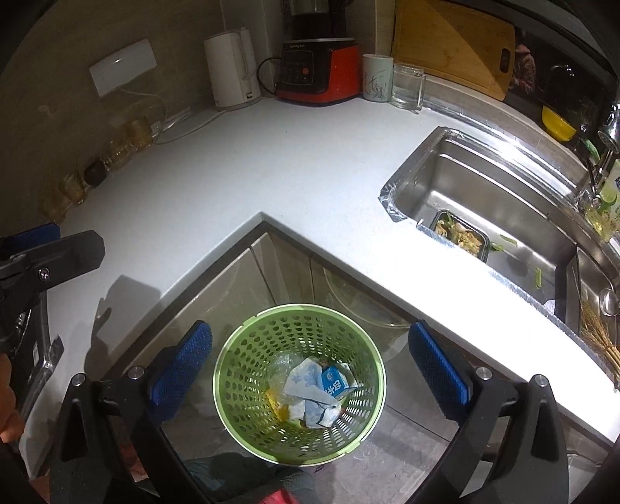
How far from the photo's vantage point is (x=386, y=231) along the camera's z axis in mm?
274

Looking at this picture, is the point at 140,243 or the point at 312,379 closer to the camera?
the point at 140,243

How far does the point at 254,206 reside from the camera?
1.030 feet

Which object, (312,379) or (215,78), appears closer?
(312,379)

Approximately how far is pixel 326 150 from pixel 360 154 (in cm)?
5.9

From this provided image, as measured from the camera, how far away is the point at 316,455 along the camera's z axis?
26.1 cm

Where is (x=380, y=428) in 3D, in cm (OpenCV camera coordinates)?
(29.4, 71.8, 76.3)

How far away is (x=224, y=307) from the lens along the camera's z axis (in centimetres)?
36.2

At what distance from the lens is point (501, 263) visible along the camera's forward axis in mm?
446

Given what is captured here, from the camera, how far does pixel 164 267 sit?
26.5cm

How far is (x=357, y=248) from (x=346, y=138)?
0.875ft

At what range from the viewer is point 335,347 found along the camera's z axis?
18.82 inches

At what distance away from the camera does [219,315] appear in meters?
0.361

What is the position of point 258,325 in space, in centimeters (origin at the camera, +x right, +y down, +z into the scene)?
(-8.7, 11.9, 39.0)

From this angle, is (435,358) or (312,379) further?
(312,379)

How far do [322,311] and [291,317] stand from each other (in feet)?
0.201

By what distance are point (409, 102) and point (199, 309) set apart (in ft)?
2.237
